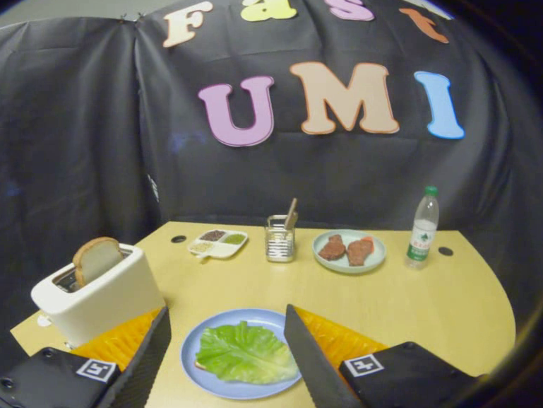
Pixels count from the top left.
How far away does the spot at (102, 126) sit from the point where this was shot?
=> around 73.4 centimeters
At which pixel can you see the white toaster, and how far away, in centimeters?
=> (104, 299), 24.3 centimeters
